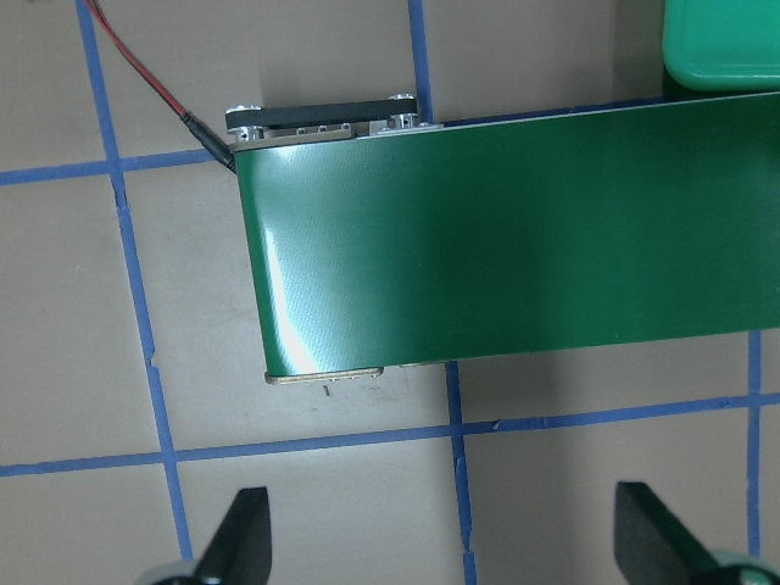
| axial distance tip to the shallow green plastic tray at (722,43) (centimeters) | 27.0 |
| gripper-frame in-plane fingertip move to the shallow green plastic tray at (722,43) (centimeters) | 22.1 right, 20.9 up |
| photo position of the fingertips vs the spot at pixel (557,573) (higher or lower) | higher |
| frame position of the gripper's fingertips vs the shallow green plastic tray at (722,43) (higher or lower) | lower |
